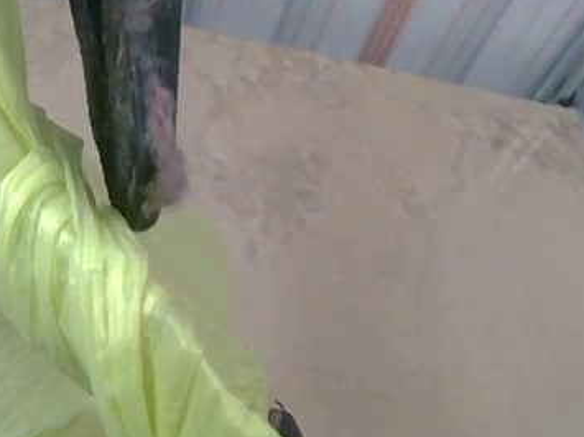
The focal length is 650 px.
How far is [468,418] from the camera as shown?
442 mm

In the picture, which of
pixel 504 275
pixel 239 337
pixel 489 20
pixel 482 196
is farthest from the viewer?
pixel 489 20

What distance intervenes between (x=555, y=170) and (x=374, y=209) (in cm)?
24.2

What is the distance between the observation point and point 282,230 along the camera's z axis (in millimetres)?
501

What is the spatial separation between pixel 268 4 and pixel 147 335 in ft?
2.24

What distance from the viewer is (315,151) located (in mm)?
575

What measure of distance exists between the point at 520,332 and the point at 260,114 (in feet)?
0.93

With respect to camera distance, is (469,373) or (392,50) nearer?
(469,373)

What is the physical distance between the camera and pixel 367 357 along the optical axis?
0.45 m

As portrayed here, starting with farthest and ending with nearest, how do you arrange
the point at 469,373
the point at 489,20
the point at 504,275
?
1. the point at 489,20
2. the point at 504,275
3. the point at 469,373

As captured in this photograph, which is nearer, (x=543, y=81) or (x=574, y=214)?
(x=574, y=214)

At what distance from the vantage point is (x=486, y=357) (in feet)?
1.58

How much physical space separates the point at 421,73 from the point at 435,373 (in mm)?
452

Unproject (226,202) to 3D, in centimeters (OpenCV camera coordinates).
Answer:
(-5.1, -1.2, 50.0)

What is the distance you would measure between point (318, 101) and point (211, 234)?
21.5cm

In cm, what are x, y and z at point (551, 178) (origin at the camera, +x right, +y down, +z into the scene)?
(26.1, -4.0, 66.9)

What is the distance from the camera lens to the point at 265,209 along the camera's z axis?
510 mm

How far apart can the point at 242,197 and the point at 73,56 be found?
0.20 m

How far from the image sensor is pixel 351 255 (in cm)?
50.7

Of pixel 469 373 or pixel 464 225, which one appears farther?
pixel 464 225

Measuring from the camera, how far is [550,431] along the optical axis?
0.46 meters

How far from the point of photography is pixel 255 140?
56.0 centimetres

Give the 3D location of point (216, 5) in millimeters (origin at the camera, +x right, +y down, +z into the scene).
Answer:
(-84, -234, 710)
